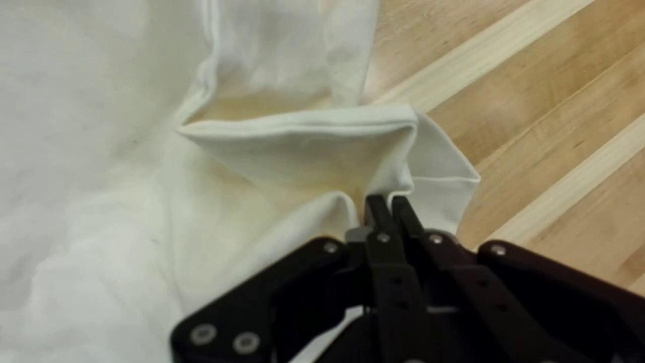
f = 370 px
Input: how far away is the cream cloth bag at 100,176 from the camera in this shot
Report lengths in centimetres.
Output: 19.1 centimetres
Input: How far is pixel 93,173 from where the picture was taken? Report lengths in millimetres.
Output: 190 millimetres
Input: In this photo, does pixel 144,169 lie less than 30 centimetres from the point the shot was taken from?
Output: yes
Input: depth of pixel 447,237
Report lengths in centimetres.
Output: 12.8 centimetres
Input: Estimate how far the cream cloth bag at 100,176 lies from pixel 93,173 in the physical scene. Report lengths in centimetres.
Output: 0.4 centimetres
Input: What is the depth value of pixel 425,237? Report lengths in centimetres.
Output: 12.8 centimetres
